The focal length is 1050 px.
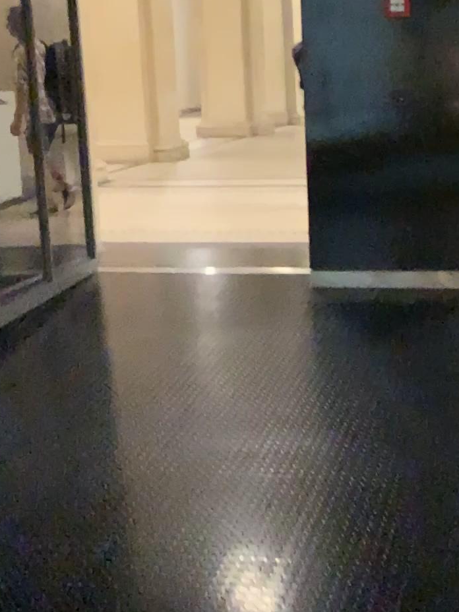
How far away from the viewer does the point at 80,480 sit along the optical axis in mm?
3557

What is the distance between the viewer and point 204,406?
4.10 m

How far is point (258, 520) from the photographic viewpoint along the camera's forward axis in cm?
317

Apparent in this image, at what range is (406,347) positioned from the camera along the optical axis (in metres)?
4.54

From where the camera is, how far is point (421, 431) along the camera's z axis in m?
3.69

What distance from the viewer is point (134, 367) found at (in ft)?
15.3

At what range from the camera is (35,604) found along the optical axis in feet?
9.34
